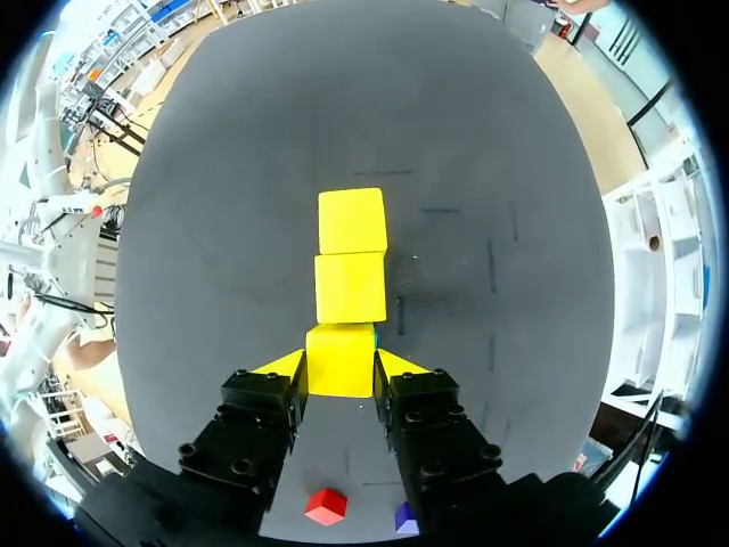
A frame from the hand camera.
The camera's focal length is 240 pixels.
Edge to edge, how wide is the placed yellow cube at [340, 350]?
2.8 cm
